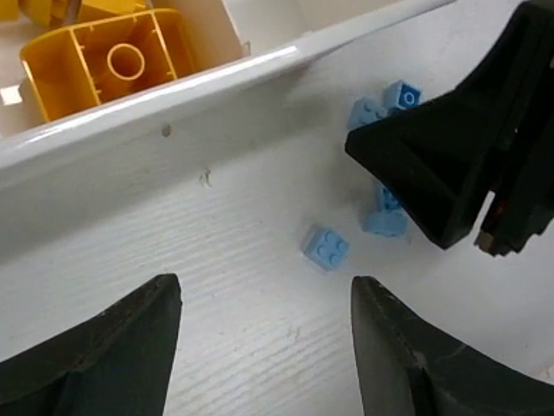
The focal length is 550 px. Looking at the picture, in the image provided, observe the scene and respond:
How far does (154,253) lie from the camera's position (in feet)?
0.806

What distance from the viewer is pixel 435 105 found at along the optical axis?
0.224 m

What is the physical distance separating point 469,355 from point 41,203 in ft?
0.627

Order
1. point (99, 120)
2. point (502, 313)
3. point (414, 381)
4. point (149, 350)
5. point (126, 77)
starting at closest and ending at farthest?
point (414, 381) < point (149, 350) < point (99, 120) < point (126, 77) < point (502, 313)

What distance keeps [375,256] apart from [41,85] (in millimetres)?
179

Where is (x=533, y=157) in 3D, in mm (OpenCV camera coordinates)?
(90, -18, 192)

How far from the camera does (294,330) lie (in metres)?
0.270

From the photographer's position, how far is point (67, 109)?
0.209 m

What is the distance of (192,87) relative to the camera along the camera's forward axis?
0.528 ft

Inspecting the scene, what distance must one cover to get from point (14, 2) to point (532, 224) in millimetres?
212

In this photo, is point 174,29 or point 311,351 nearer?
point 174,29

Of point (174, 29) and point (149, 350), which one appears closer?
point (149, 350)

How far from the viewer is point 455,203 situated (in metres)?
0.220

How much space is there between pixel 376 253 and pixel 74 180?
0.509ft

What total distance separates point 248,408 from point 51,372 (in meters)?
0.187

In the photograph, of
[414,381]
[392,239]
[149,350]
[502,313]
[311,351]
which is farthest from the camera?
[502,313]

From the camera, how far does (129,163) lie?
245 mm

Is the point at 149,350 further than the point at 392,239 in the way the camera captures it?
No

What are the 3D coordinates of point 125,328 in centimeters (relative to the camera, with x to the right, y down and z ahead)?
(-2.8, 2.3, 10.3)

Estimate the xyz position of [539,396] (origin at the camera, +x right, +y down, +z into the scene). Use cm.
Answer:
(3.3, 2.4, 6.7)

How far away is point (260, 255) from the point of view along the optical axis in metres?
0.266

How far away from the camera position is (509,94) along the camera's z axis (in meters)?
0.189

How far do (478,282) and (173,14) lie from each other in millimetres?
226
